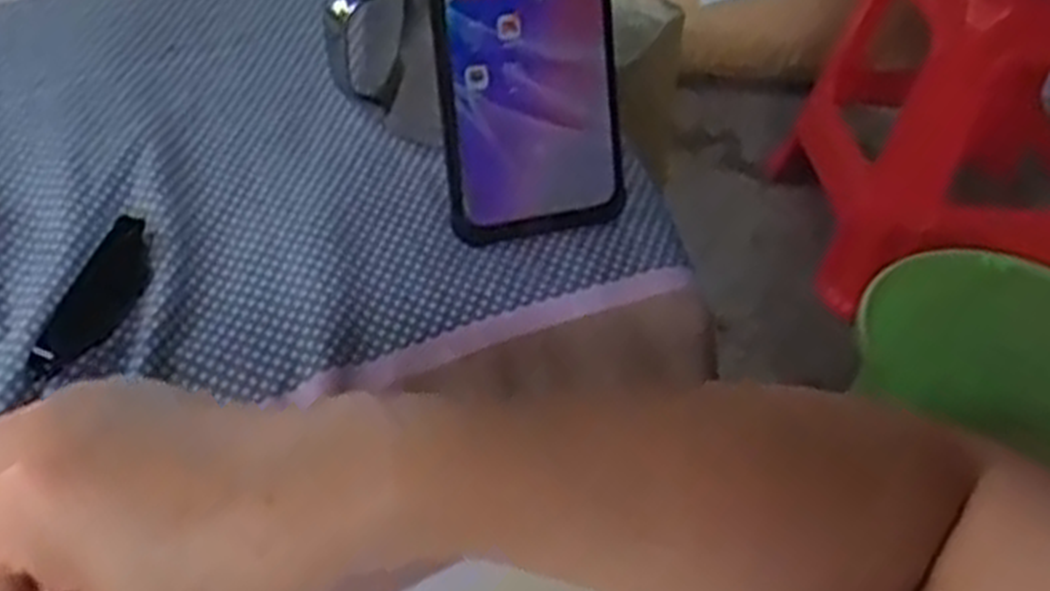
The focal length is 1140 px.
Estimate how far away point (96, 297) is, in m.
0.404
